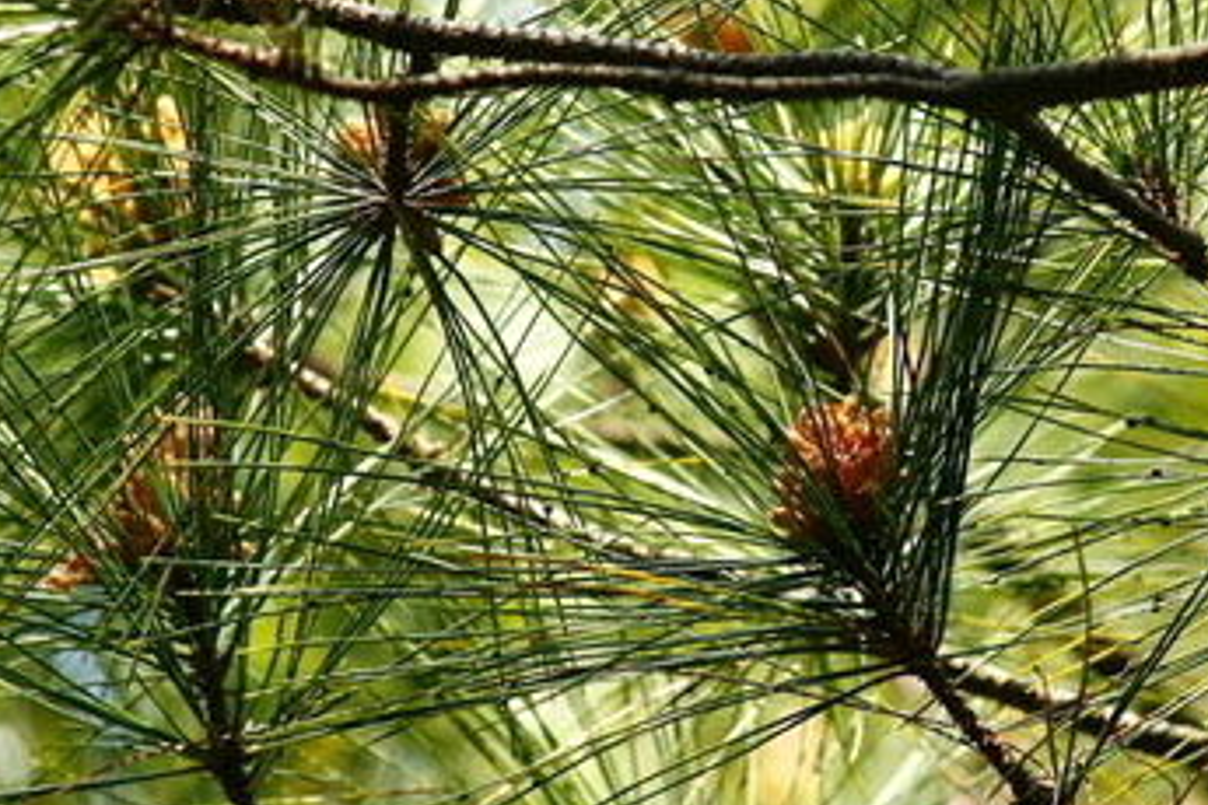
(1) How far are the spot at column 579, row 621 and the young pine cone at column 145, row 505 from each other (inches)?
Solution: 5.1
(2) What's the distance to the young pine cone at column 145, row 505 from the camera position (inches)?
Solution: 43.2
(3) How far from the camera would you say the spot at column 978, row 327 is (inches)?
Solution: 41.1
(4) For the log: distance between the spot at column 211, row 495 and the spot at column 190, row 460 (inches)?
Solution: 1.0
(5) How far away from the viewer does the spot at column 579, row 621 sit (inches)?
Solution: 41.3
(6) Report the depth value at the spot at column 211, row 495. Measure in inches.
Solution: 42.7
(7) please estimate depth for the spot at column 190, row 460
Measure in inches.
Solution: 41.9
